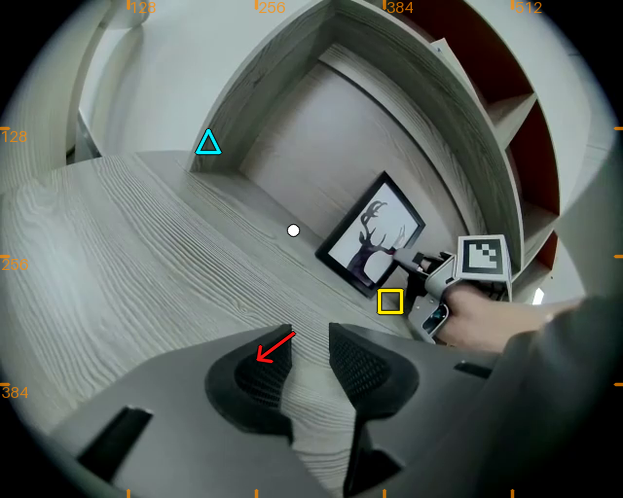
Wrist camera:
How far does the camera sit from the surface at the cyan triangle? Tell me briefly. Maybe 6.2 inches.
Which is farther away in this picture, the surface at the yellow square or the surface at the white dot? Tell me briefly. Farther: the surface at the yellow square
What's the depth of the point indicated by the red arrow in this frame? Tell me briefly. It's about 2.2 inches away.
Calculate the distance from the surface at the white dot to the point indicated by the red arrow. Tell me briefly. Roughly 9.0 inches.
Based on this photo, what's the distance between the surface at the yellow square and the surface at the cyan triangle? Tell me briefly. About 21.1 inches apart.
